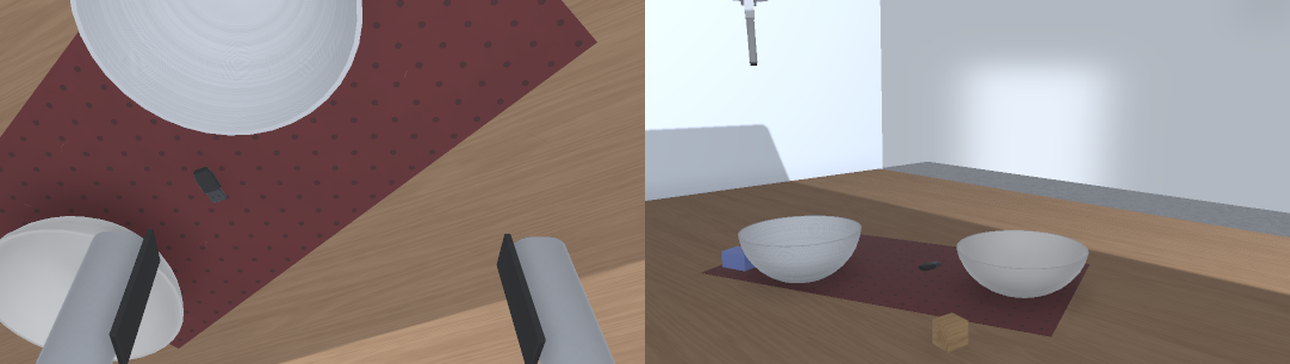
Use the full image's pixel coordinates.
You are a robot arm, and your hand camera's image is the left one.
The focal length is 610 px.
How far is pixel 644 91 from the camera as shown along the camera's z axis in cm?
41.8

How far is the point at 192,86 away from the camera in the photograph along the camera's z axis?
388mm

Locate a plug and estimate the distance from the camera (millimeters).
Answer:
[209,184], 476 millimeters

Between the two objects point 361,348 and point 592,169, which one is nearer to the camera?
point 592,169

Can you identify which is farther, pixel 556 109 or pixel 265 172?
pixel 265 172

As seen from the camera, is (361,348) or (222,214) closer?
(222,214)

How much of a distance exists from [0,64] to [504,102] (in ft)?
1.158

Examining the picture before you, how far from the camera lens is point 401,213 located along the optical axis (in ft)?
1.637

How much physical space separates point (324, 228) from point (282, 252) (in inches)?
1.90

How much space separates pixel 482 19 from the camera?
38.8 centimetres

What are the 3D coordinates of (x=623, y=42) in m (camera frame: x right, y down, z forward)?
(0.198, -0.092, 0.395)

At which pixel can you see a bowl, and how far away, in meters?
(221, 36), 0.396 meters

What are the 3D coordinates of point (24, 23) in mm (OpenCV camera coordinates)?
(-197, -105, 403)

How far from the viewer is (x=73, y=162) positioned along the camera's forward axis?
477mm

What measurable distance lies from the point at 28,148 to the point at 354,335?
343 mm

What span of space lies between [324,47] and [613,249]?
32.0cm

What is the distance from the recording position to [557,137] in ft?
1.461

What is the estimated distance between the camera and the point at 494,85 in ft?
1.374

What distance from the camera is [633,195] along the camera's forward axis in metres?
0.478
